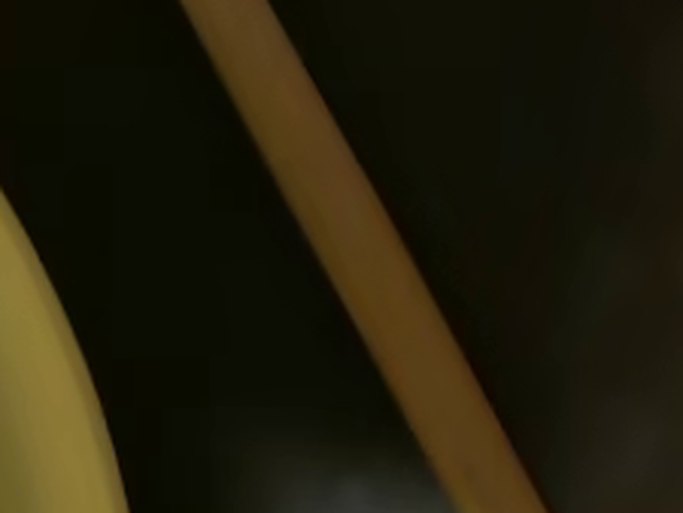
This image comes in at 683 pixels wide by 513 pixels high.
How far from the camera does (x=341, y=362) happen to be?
0.336 feet

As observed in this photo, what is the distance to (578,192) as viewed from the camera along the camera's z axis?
0.343 feet

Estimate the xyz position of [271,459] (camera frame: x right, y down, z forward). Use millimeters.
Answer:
(-7, 21, 102)

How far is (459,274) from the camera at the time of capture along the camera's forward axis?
103 mm

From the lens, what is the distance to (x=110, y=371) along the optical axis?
0.10m

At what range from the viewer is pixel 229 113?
98mm

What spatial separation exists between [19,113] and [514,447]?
0.06m

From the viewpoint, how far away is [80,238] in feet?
0.32

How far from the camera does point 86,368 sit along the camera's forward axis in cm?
9.8

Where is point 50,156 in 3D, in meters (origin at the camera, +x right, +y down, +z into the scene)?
(-0.029, -0.010, 0.095)

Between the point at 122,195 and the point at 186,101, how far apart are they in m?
0.01

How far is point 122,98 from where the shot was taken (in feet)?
0.32

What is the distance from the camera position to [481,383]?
0.10 metres

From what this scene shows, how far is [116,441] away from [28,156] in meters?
0.03

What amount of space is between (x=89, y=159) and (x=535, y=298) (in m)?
0.05

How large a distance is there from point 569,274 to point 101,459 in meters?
0.05

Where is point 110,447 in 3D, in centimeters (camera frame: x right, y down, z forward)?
(-2.4, 2.0, 9.9)

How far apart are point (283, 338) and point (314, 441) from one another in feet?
0.04
